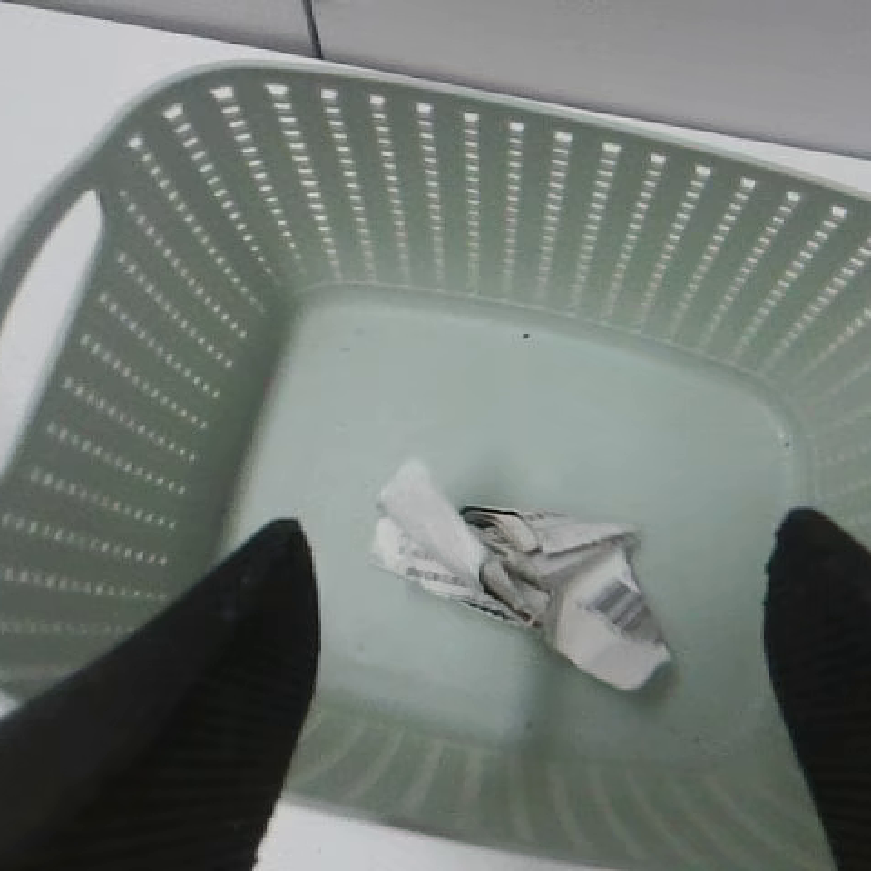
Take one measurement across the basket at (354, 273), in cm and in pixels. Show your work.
Actual size ≈ 15.5 cm
Edge pixels: (434, 831), (591, 117)
Apparent size = √((591 - 434)² + (831 - 117)²) = 731 px
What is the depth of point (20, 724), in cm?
7.3
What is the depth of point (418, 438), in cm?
25.6
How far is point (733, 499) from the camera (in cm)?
25.9
